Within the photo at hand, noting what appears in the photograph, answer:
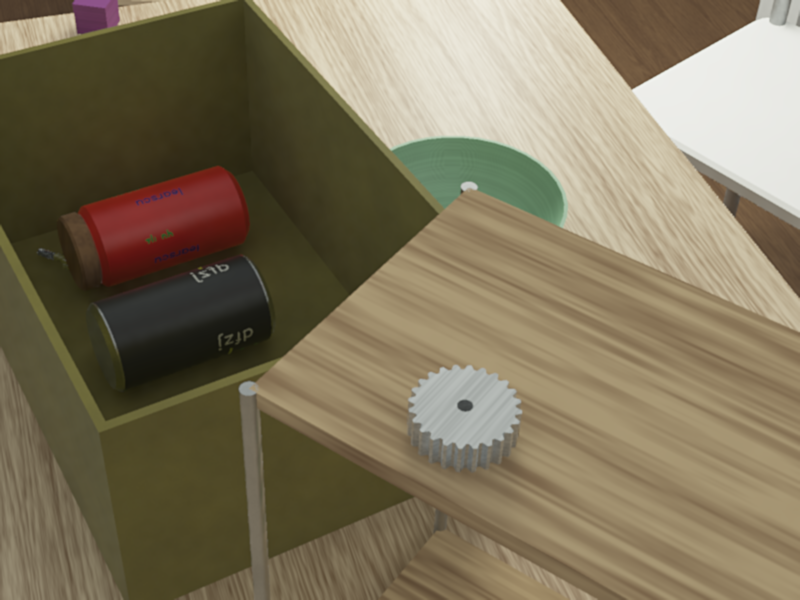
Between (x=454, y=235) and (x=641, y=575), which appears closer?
(x=641, y=575)

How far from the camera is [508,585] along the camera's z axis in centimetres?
83.2

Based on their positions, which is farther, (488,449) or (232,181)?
(232,181)

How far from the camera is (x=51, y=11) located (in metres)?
3.026

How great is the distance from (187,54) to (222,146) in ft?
0.325

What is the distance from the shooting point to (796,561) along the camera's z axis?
20.09 inches

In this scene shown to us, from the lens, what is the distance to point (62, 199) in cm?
106.6

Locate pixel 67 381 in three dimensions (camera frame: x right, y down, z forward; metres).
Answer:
(-0.186, 0.046, 0.744)

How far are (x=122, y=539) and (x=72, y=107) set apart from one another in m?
0.391

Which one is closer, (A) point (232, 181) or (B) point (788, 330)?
(B) point (788, 330)

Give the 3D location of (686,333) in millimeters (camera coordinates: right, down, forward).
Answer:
(130, 15, 602)

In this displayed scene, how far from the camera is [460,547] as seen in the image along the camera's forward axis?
33.56 inches

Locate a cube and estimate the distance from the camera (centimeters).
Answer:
(95, 15), 128.8 centimeters

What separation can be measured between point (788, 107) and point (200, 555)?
4.812ft

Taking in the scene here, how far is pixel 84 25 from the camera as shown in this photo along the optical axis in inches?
51.11

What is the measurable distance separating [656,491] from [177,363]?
18.90 inches

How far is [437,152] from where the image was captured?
1115 millimetres

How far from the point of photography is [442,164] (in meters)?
1.118
